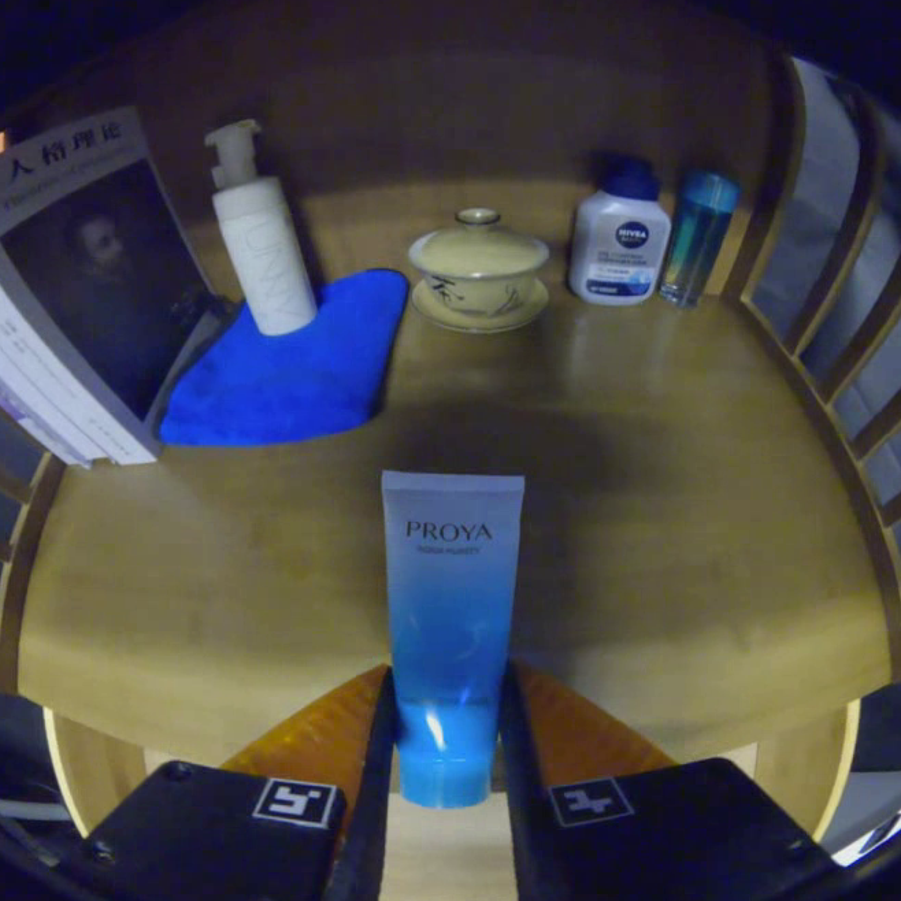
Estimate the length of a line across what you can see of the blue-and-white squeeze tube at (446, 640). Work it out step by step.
Physical size ≈ 3.3 cm
Edges: (390, 639), (508, 643)
Size in pixels = √((508 - 390)² + (643 - 639)²) = 118 px
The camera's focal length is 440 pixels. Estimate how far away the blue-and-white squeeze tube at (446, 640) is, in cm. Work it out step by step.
Depth = focal length × physical size / size in pixels = 440 × 3.3 / 118 = 12.3 cm
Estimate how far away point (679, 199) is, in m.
0.201
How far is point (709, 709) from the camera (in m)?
0.144
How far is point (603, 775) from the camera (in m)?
0.069
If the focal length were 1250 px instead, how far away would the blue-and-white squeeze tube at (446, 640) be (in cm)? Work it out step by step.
Depth = focal length × physical size / size in pixels = 1250 × 3.3 / 118 = 35.0 cm
